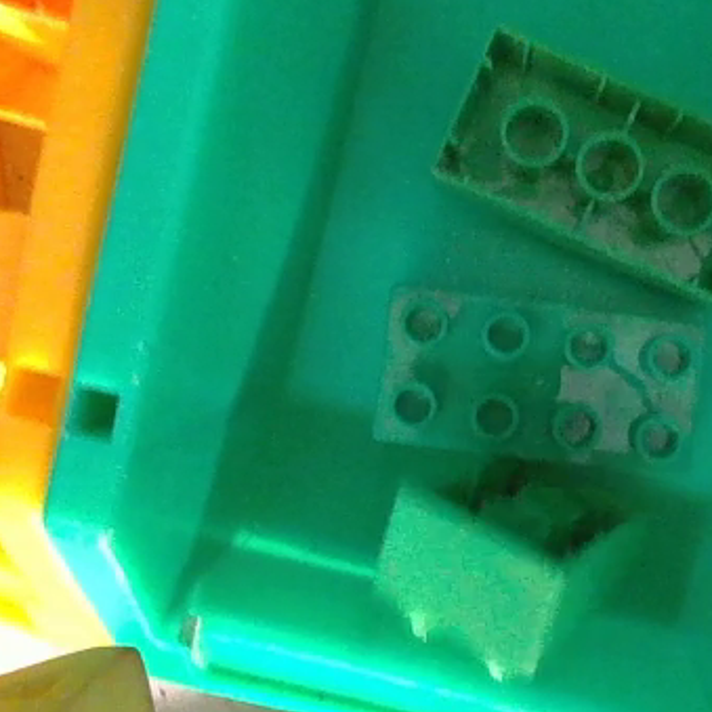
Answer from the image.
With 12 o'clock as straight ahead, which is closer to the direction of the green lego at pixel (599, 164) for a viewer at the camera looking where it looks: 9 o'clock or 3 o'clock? 3 o'clock
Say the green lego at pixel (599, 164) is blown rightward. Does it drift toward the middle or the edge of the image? the edge
